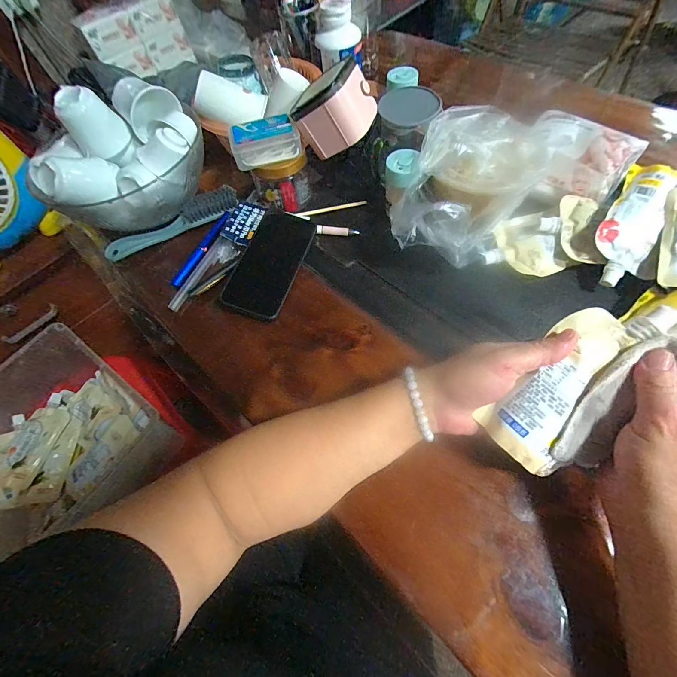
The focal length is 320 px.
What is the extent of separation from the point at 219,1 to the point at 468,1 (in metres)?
1.182

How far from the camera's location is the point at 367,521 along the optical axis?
294 mm

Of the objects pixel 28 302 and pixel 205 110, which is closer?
pixel 205 110

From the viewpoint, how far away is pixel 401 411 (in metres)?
0.263

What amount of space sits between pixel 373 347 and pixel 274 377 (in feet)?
0.383

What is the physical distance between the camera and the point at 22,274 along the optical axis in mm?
519

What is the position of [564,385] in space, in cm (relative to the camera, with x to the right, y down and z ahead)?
(16.9, 3.5, 24.1)

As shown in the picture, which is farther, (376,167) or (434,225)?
(376,167)

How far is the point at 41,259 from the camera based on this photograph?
53.4 centimetres

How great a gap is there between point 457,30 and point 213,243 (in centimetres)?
197.2

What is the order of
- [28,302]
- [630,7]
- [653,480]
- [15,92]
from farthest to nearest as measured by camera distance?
[630,7]
[15,92]
[28,302]
[653,480]

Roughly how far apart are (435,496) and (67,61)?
156.0 centimetres

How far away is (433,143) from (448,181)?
0.176ft

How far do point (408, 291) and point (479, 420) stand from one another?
0.199m

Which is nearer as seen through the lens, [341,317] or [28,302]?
[341,317]

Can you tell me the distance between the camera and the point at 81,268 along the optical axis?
581mm

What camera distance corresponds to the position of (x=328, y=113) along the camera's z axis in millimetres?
396

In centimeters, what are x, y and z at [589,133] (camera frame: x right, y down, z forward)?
(31.5, -25.7, 40.4)

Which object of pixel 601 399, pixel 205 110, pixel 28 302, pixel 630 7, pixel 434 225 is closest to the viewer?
pixel 601 399

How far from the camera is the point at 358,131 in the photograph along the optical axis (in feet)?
1.372

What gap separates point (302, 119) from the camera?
414 millimetres

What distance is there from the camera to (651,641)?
0.203 metres

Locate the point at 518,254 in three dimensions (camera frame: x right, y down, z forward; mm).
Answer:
(228, -107, 408)
